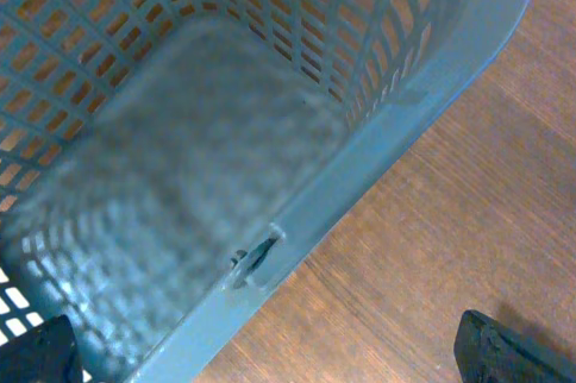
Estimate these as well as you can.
### Give the depth of the grey basket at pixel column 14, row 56 relative to the camera. Measure in cm. Leave out the unit.
29.0

### What direction, left or right, puts the gripper in line with the grey basket?
left

### Vertically, in the tool's frame, how far is it from the tool tip's line to the grey basket in cm? Leave out the unit. Count up as positive.
+4.1

